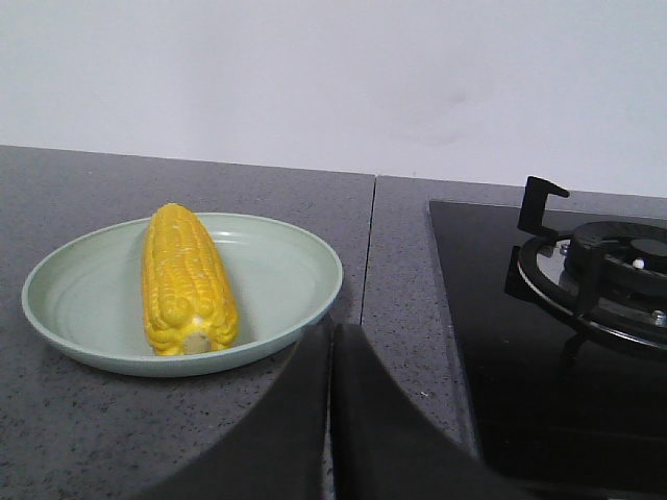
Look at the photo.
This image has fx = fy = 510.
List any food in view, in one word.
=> Corn
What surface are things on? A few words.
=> A speckled gray countertop
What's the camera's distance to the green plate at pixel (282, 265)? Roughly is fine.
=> 16 inches.
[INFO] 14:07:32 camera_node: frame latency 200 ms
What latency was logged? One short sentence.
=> The logged frame latency was 200 ms.
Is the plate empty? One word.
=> No
